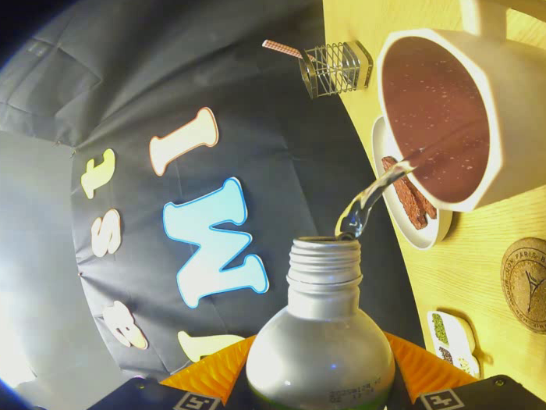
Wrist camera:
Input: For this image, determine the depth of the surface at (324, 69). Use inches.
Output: 14.6
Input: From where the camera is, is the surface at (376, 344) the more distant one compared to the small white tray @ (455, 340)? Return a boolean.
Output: false
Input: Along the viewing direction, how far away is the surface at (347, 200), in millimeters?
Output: 593
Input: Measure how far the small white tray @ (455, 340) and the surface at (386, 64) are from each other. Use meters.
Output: 0.365
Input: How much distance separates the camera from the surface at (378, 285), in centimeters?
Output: 53.7
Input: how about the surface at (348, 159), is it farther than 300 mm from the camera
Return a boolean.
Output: true
